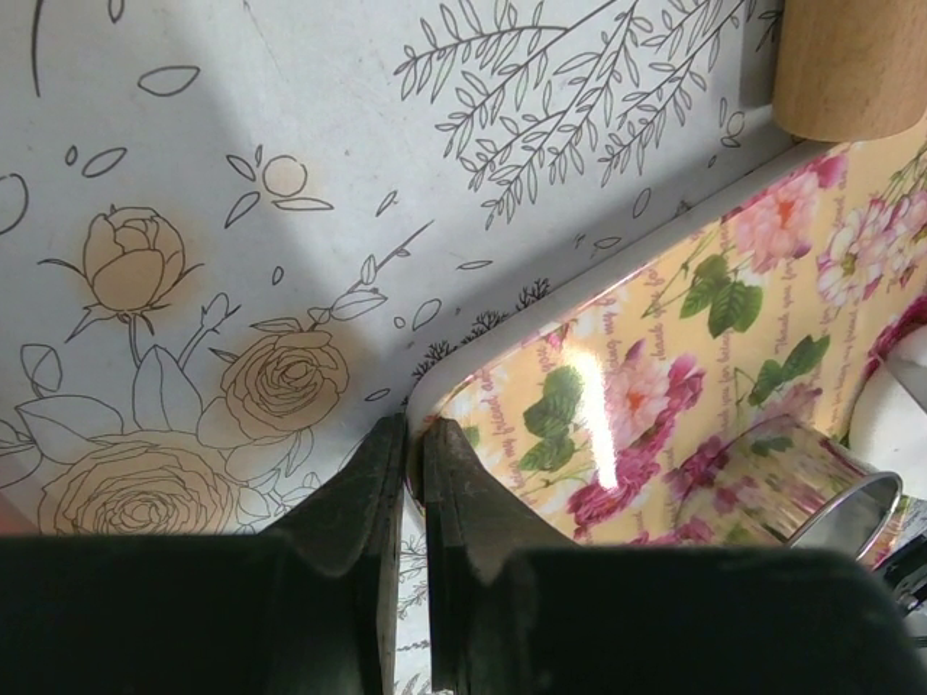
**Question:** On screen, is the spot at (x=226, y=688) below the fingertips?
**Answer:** Yes.

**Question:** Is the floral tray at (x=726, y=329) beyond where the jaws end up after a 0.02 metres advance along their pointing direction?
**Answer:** Yes

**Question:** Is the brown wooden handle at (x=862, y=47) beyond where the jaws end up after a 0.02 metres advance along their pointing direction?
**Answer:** Yes

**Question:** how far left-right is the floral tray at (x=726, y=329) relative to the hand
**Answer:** Just about 9.1 centimetres right.

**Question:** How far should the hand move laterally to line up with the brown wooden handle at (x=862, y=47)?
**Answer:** About 8.8 centimetres right, I think.

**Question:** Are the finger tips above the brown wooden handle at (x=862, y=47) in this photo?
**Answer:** No.

